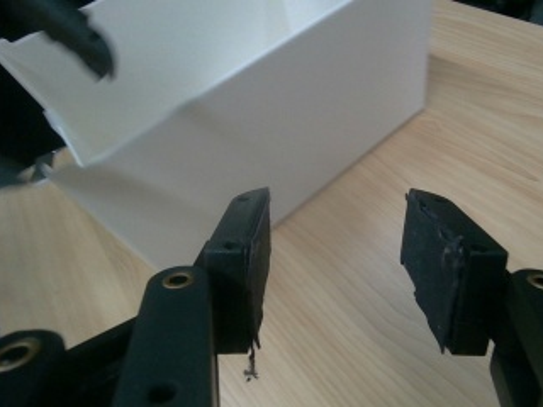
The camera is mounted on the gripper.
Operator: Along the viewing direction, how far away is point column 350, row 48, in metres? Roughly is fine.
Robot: That's 0.25 m.
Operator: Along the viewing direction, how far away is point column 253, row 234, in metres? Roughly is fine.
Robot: That's 0.08 m.
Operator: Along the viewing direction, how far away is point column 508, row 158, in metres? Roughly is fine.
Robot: That's 0.29 m.
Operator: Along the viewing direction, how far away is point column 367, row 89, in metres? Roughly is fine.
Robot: That's 0.28 m.
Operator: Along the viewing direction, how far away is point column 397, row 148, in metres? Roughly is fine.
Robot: That's 0.33 m.
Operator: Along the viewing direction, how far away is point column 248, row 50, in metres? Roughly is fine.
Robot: That's 0.44 m.
